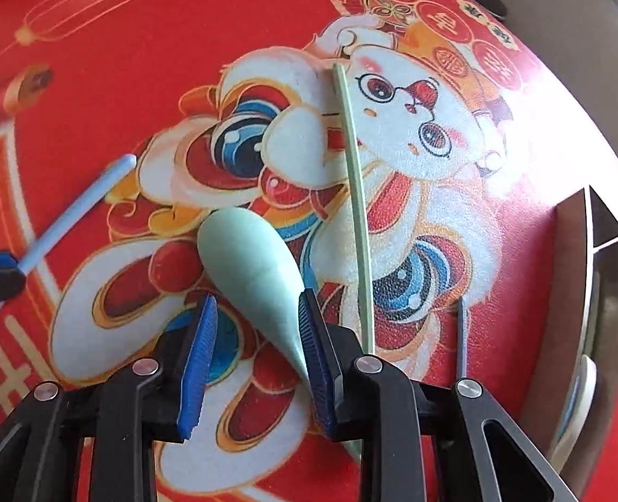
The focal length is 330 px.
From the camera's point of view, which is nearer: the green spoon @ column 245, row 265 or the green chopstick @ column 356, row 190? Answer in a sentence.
It's the green spoon.
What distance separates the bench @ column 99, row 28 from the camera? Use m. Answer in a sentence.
That's 0.168 m.
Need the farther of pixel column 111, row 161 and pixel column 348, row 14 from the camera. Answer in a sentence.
The more distant is pixel column 348, row 14.
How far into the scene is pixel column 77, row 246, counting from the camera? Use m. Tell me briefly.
Maybe 0.131 m.
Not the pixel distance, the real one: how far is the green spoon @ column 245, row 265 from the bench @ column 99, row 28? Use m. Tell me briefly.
Roughly 0.212 m in a straight line.
